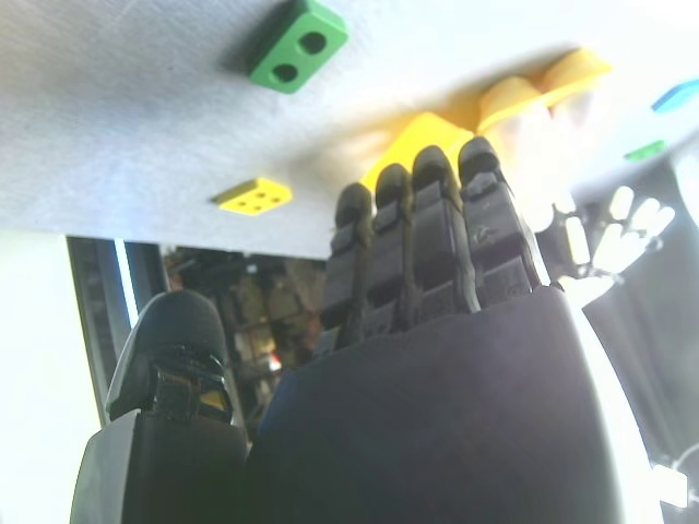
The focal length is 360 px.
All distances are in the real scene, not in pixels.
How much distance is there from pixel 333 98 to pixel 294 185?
0.101 meters

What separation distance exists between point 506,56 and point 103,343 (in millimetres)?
466

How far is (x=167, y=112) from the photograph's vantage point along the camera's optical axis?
17.6 cm

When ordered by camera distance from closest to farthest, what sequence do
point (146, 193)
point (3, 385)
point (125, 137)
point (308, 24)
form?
point (308, 24)
point (125, 137)
point (146, 193)
point (3, 385)

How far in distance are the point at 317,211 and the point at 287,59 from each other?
20.8 centimetres

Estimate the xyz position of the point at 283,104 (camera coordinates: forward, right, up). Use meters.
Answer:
(0.195, -0.049, 0.095)

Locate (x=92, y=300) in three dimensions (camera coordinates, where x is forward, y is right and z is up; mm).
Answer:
(399, -315, -24)

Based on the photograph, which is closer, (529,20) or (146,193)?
(529,20)

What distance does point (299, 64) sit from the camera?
160 mm

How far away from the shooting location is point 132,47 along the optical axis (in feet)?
0.446

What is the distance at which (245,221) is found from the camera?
0.331 metres

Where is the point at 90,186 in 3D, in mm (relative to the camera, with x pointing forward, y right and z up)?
(214, -170, 56)

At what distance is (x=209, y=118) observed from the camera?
0.188 metres

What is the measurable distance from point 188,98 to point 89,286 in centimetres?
33.9

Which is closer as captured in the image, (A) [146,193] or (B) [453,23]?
(B) [453,23]

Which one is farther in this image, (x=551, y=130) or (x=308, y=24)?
(x=551, y=130)

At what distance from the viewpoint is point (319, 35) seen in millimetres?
152

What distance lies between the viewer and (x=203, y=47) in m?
0.146

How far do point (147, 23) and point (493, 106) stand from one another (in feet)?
0.614

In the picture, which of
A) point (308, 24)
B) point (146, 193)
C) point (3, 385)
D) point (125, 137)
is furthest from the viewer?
point (3, 385)

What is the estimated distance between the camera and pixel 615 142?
16.20 inches

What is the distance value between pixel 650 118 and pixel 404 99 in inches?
12.39

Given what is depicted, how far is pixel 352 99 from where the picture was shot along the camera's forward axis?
208 millimetres
